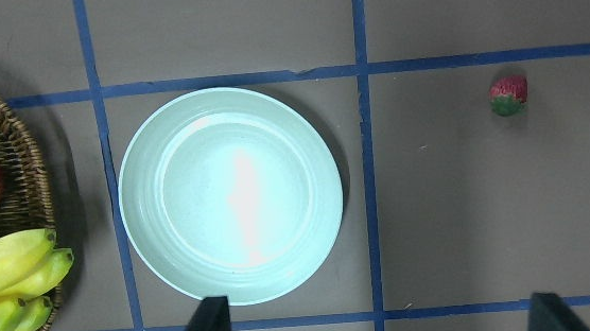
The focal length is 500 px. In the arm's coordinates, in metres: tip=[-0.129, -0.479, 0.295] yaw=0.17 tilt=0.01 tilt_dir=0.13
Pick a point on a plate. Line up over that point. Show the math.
Plate: pixel (231, 203)
Going straight down, the gripper lands at: (360, 160)
Error right in the picture ≈ -0.118 m
Error up in the picture ≈ -0.038 m
Picture right, in the arm's axes = (cos(yaw), sin(yaw)) = (cos(0.17), sin(0.17)) = (0.986, 0.169)
Picture up, in the arm's axes = (-sin(yaw), cos(yaw)) = (-0.169, 0.986)
Move = error right · picture right + error up · picture up = -0.118 · (0.986, 0.169) + (-0.038) · (-0.169, 0.986) = (-0.110, -0.057) m
Target = tip + move = (-0.129, -0.479) + (-0.110, -0.057) = (-0.239, -0.536) m
Length of the move = √((-0.110)² + (-0.057)²) = 0.124 m
Lined up to begin with (within 0.02 m)? 0.124 ≥ 0.02, so no
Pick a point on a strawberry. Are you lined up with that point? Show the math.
Strawberry: pixel (507, 91)
Going straight down, the gripper lands at: (360, 160)
Error right in the picture ≈ 0.123 m
Error up in the picture ≈ 0.060 m
Picture right, in the arm's axes = (cos(yaw), sin(yaw)) = (cos(0.17), sin(0.17)) = (0.986, 0.169)
Picture up, in the arm's axes = (-sin(yaw), cos(yaw)) = (-0.169, 0.986)
Move = error right · picture right + error up · picture up = 0.123 · (0.986, 0.169) + 0.060 · (-0.169, 0.986) = (0.111, 0.080) m
Target = tip + move = (-0.129, -0.479) + (0.111, 0.080) = (-0.018, -0.399) m
Length of the move = √(0.111² + 0.080²) = 0.137 m
Lined up (within 0.02 m)? 0.137 ≥ 0.02, so no
